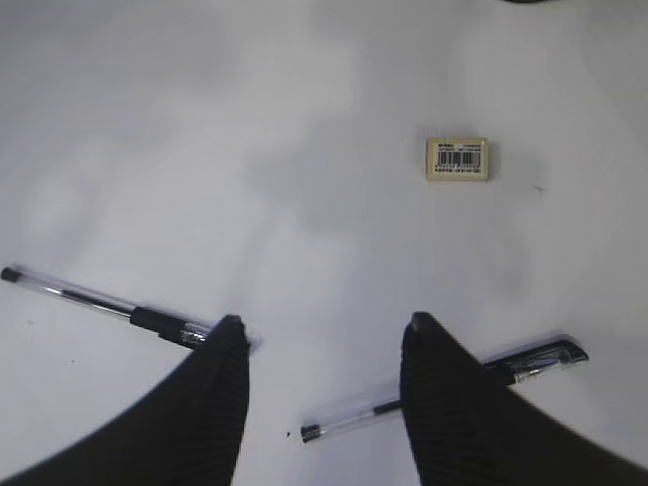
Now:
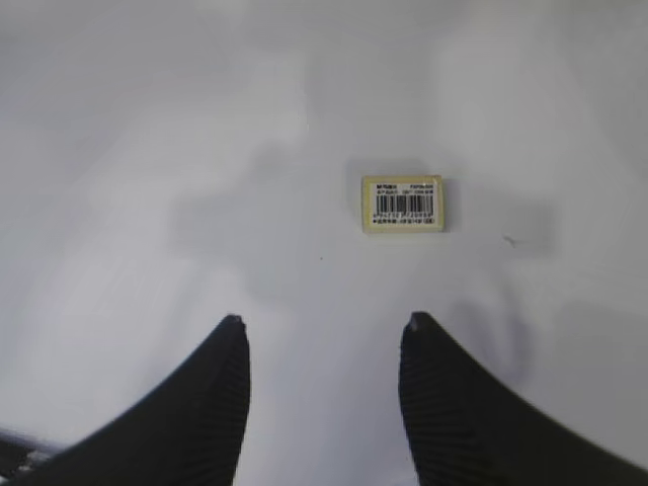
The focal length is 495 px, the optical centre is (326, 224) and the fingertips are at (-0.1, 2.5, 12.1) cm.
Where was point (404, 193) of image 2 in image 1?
[459, 150]
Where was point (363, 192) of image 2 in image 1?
[428, 149]
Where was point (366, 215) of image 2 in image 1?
[429, 165]
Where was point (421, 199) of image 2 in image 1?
[472, 155]
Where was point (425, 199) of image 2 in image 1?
[475, 155]
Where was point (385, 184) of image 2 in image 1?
[444, 144]
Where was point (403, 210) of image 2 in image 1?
[458, 162]
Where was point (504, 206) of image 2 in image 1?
[535, 162]
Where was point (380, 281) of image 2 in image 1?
[437, 216]
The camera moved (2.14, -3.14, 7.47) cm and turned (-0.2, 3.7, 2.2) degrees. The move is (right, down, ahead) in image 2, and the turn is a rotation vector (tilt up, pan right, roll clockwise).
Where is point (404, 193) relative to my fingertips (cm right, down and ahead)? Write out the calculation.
Same point in image 1: (459, 150)
Lens distortion: small
Corrected for the turn = (459, 150) rotated by (0.2, -3.7, -2.2) degrees = (422, 145)
Disparity in y = 145 - 193 = -48 px
Pixels from centre = 145 - 224 = -79 px
Depth = (focal length * move down - pixels from centre * move ahead) / disparity = (495 * (-3.14) - (-79) * 7.47) / (-48) = (-1554.3 - (-590.13)) / (-48) = -964.17 / (-48) = 20.1 cm
Right of the camera = (x - centre x) * depth / focal length = (404 - 326) * 20.1 / 495 = 3.2 cm
Down from the camera = (y - centre y) * depth / focal length = (193 - 224) * 20.1 / 495 = -1.3 cm
Offset = (right, down, depth) - fingertips = (3.2, -1.3, 20.1) - (-0.1, 2.5, 12.1) = (3.3, -3.8, 8.0) cm
Would closing now pinch that exact spot? no
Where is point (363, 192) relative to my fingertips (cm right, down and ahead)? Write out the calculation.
Same point in image 1: (428, 149)
Lens distortion: small
Corrected for the turn = (428, 149) rotated by (0.2, -3.7, -2.2) degrees = (392, 145)
Disparity in y = 145 - 192 = -47 px
Pixels from centre = 145 - 224 = -79 px
Depth = (focal length * move down - pixels from centre * move ahead) / disparity = (495 * (-3.14) - (-79) * 7.47) / (-47) = (-1554.3 - (-590.13)) / (-47) = -964.17 / (-47) = 20.5 cm
Right of the camera = (x - centre x) * depth / focal length = (363 - 326) * 20.5 / 495 = 1.5 cm
Down from the camera = (y - centre y) * depth / focal length = (192 - 224) * 20.5 / 495 = -1.3 cm
Offset = (right, down, depth) - fingertips = (1.5, -1.3, 20.5) - (-0.1, 2.5, 12.1) = (1.6, -3.8, 8.4) cm
Would closing now pinch that exact spot? no
